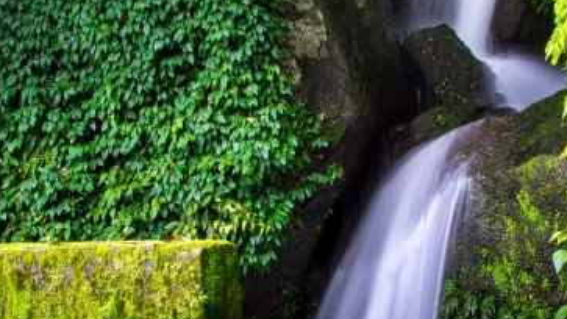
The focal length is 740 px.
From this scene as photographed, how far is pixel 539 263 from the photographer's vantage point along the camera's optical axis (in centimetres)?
507

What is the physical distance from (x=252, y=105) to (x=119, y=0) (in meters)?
1.62

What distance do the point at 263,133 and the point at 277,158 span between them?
0.82 ft

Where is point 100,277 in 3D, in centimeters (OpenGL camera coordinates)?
(-91, -59, -389)

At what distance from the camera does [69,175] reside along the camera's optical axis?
674cm

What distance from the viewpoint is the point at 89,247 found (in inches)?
155

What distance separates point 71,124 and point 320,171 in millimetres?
2242

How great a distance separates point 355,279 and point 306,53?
2092 millimetres

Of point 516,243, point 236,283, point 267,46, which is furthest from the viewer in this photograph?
point 267,46

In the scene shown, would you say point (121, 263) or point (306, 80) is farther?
point (306, 80)

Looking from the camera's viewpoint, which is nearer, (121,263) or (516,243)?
(121,263)

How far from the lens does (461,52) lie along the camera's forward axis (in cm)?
802

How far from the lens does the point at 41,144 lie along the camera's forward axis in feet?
22.7

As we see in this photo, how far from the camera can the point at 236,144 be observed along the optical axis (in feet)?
20.5

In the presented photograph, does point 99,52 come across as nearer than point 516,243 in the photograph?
No

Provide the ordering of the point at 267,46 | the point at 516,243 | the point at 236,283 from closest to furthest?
the point at 236,283
the point at 516,243
the point at 267,46

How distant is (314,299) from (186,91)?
2.12 meters

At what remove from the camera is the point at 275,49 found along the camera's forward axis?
653 cm

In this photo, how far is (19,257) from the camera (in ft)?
13.6

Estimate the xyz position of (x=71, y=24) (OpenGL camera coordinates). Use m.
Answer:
(-1.89, 1.22, -6.97)

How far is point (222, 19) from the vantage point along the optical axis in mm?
6481

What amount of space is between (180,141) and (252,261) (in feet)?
3.89

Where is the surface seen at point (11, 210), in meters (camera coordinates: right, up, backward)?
(-2.37, -0.45, -6.90)
